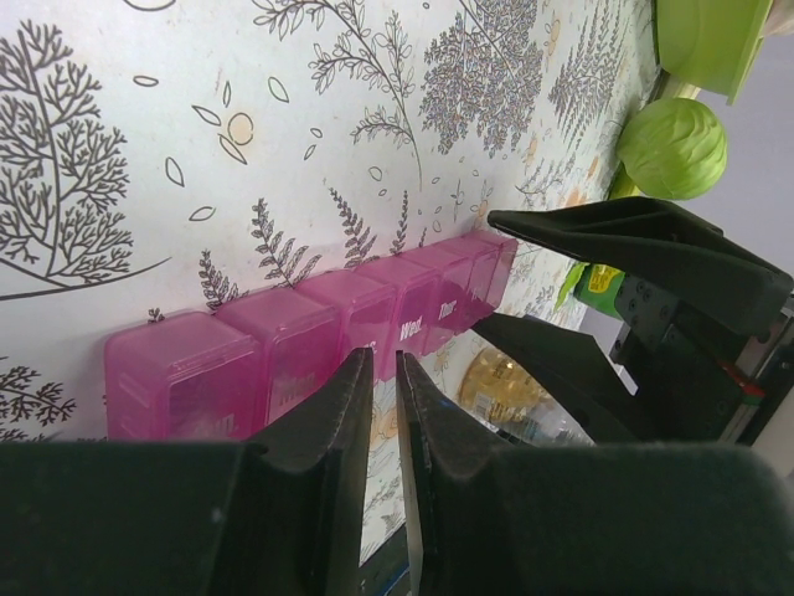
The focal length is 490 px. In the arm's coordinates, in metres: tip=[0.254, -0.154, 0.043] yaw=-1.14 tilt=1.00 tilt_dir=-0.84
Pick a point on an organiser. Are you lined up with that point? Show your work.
Organiser: pixel (180, 375)
Where the gripper would land if it went straight down: (308, 326)
Error right in the image ~ -0.055 m
Error up in the image ~ 0.033 m (measured in the arm's xy plane; from this camera angle, the point appears below the landing spot)
Image right, in the arm's axes = (cos(yaw), sin(yaw)) = (cos(-1.14), sin(-1.14)) = (0.418, -0.909)
Image up, in the arm's axes = (-sin(yaw), cos(yaw)) = (0.909, 0.418)
Move = error right * image right + error up * image up = -0.055 * (0.418, -0.909) + 0.033 * (0.909, 0.418) = (0.007, 0.064) m
Target = tip + move = (0.254, -0.154) + (0.007, 0.064) = (0.261, -0.090) m
Distance to move = sqrt(0.007**2 + 0.064**2) = 0.064 m
Lined up (within 0.02 m)? 0.064 >= 0.02, so no
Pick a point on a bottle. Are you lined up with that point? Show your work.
Bottle: pixel (500, 394)
Where the gripper would land if it went straight down: (308, 326)
Error right in the image ~ 0.141 m
Error up in the image ~ -0.139 m
Image right, in the arm's axes = (cos(yaw), sin(yaw)) = (cos(-1.14), sin(-1.14)) = (0.418, -0.909)
Image up, in the arm's axes = (-sin(yaw), cos(yaw)) = (0.909, 0.418)
Move = error right * image right + error up * image up = 0.141 * (0.418, -0.909) + (-0.139) * (0.909, 0.418) = (-0.067, -0.186) m
Target = tip + move = (0.254, -0.154) + (-0.067, -0.186) = (0.187, -0.340) m
Distance to move = sqrt((-0.067)**2 + (-0.186)**2) = 0.198 m
Lined up (within 0.02 m)? 0.198 >= 0.02, so no
